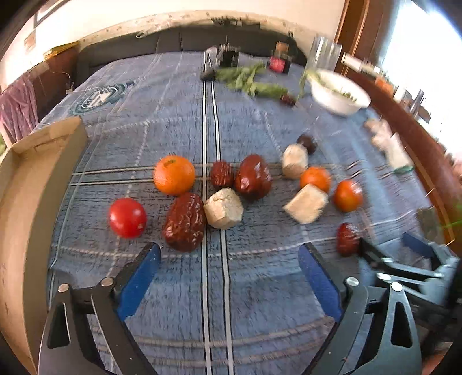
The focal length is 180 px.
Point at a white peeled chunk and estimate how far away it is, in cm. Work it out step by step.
Location: (223, 208)
Opposite edges: (206, 218), (240, 200)
Apparent span = √((240 − 206)² + (218 − 200)²) = 38 px
Real span ≈ 2.8 cm
Depth = focal length × real span ÷ apparent span = 180 × 2.8 ÷ 38 = 13.3 cm
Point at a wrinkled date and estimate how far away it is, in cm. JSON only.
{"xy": [183, 229], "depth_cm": 10.9}
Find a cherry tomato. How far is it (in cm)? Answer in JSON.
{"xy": [127, 218], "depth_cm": 10.7}
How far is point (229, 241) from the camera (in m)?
0.13
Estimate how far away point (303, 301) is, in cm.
10.6
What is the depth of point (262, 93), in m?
0.27
